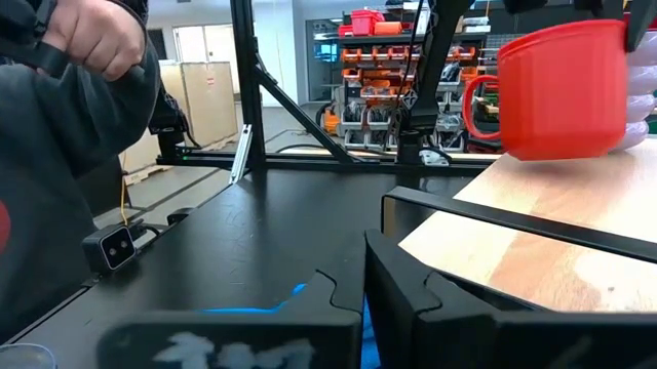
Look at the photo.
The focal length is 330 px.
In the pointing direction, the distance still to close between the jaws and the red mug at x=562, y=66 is 15 cm.
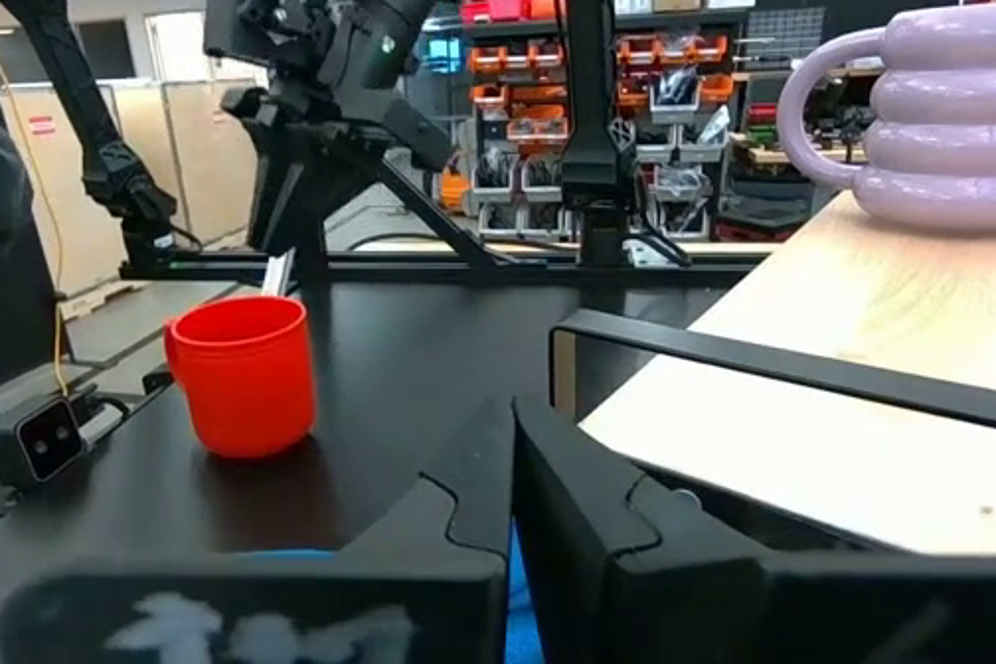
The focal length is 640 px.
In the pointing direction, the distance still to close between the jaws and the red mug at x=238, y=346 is 26 cm.
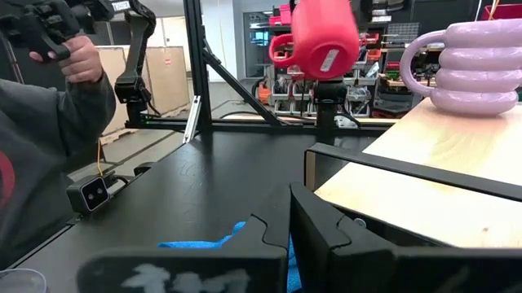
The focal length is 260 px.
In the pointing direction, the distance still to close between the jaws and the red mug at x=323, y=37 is 26 cm.
